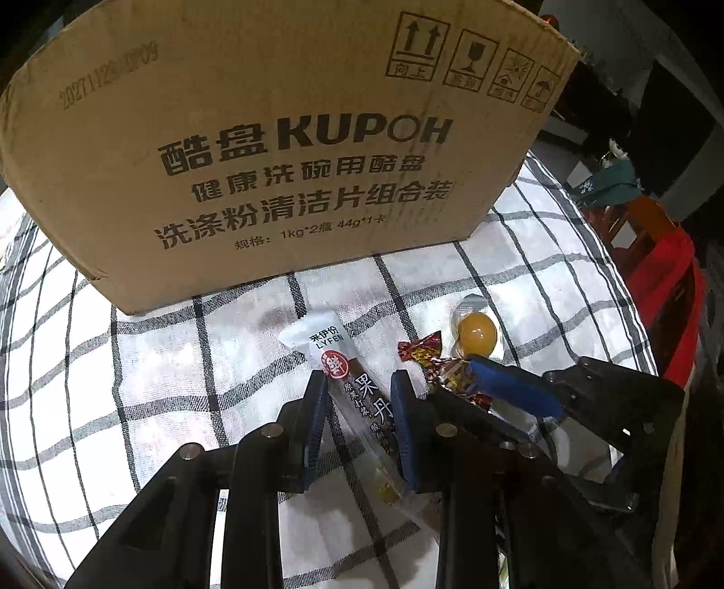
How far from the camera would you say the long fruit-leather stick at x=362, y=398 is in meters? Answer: Approx. 0.120 m.
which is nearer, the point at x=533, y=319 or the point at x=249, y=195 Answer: The point at x=249, y=195.
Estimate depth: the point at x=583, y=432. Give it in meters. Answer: Approx. 0.136 m.
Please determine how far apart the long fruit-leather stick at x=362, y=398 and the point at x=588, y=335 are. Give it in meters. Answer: Approx. 0.195 m.
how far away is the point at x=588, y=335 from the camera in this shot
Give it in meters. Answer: Approx. 0.172 m.
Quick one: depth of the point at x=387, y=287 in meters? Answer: Approx. 0.161 m.
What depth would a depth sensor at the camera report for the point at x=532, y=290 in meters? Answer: Approx. 0.179 m.
